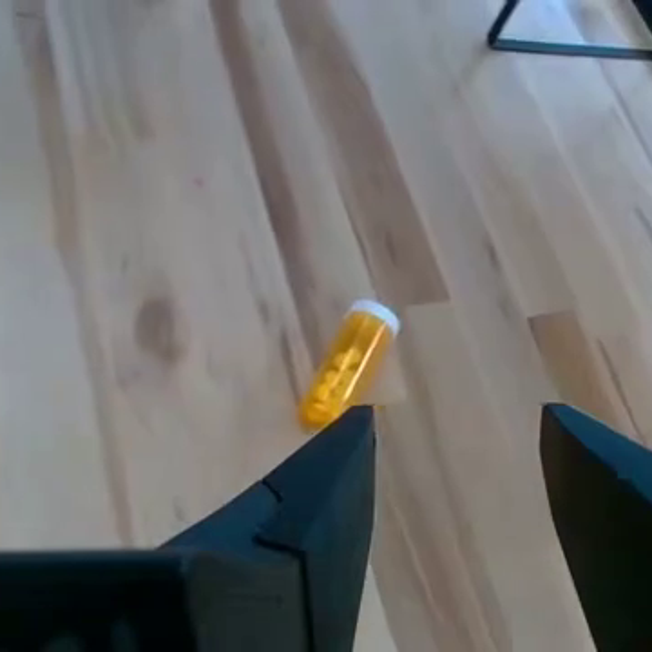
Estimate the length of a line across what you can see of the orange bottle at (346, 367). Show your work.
Actual span ~ 2.5 cm
Edges: (326, 357), (371, 380)
Span in the image = sqrt((371 - 326)**2 + (380 - 357)**2) = 51 px
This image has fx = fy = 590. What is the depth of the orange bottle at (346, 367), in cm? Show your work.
Depth = focal length * actual span / span in the image = 590 * 2.5 / 51 = 28.9 cm
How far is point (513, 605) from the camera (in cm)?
27.1
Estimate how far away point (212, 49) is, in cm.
34.4
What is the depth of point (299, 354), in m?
0.28
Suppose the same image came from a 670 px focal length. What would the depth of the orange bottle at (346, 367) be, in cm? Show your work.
Depth = focal length * actual span / span in the image = 670 * 2.5 / 51 = 32.8 cm
